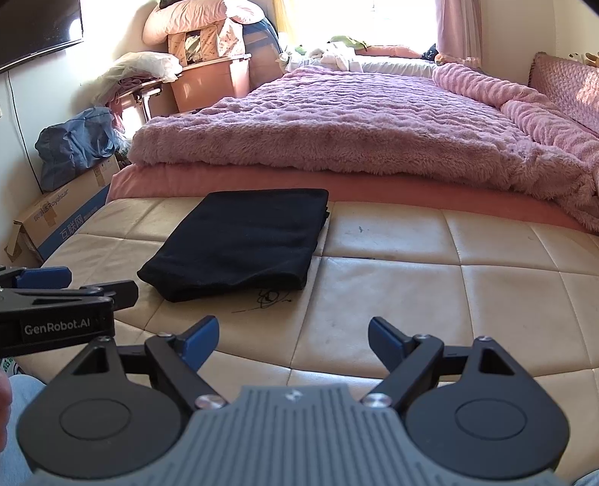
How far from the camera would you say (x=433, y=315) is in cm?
30.2

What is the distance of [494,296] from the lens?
30.9 cm

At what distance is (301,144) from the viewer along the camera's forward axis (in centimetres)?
57.1

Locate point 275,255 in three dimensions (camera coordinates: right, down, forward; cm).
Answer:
(-3.2, 1.6, 36.7)

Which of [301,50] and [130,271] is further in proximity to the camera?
[301,50]

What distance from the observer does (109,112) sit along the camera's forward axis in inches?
47.92

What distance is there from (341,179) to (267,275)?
303 millimetres

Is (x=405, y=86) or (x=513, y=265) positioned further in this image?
(x=405, y=86)

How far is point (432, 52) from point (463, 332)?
8.404 ft

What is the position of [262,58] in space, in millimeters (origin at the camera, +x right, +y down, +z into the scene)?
(-294, -1529, 1975)

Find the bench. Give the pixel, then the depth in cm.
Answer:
(412, 301), 32.4 cm

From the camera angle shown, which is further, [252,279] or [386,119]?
[386,119]

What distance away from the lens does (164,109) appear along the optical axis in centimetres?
184.0

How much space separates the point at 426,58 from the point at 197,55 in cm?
190.7

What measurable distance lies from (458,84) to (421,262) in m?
1.587

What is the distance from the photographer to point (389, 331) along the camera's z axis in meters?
0.115

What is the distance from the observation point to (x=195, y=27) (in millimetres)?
1458

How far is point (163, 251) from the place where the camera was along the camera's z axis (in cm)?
40.3
